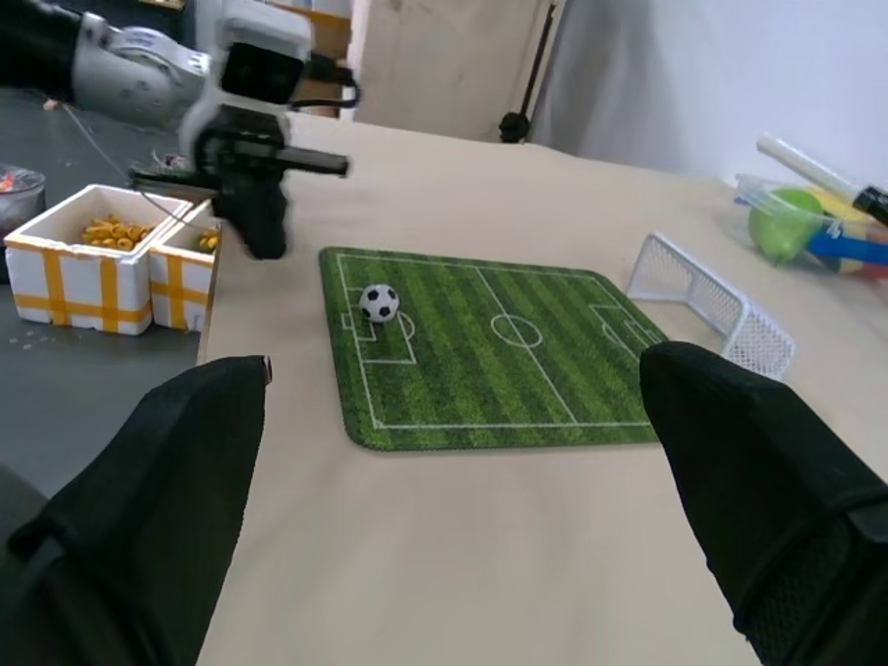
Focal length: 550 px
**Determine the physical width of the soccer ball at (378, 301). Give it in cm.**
about 2 centimetres

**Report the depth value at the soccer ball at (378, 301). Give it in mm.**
about 309 millimetres

